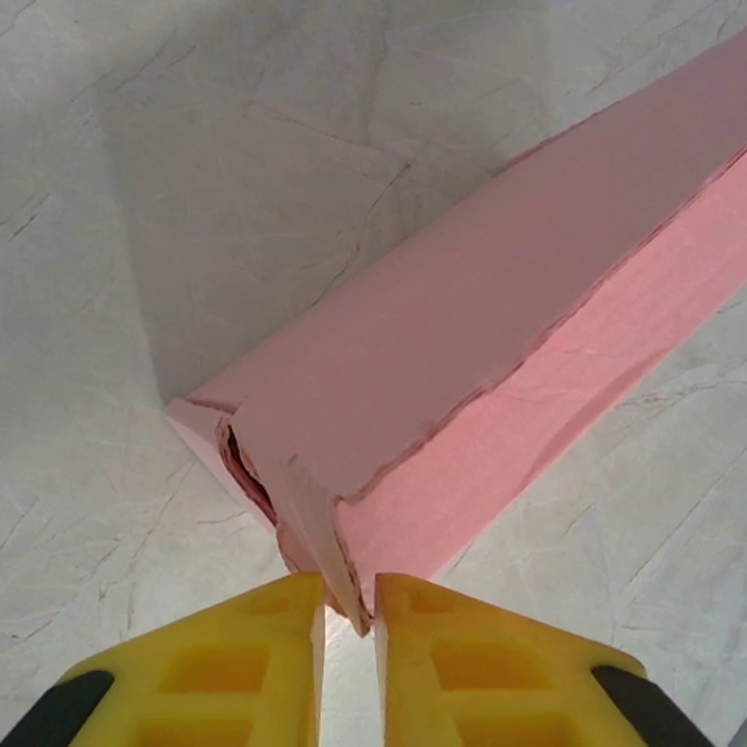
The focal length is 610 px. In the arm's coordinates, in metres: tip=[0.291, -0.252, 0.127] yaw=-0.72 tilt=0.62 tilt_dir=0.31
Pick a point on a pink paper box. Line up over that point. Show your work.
Pink paper box: at (386, 424)
Going straight down, the gripper lands at: (230, 510)
Gap right in the image ≈ 0.000 m
Gap up in the image ≈ 0.028 m
Image right, in the arm's axes = (cos(yaw), sin(yaw)) = (cos(-0.72), sin(-0.72)) = (0.752, -0.659)
Image up, in the arm's axes = (-sin(yaw), cos(yaw)) = (0.659, 0.752)
Move = gap right × image right + gap up × image up = 0.000 × (0.752, -0.659) + 0.028 × (0.659, 0.752) = (0.018, 0.021) m
New position = tip + move = (0.291, -0.252) + (0.018, 0.021) = (0.309, -0.231) m
Length of the move = √(0.018² + 0.021²) = 0.028 m
Lined up before moving (within 0.02 m)? 0.028 ≥ 0.02, so no
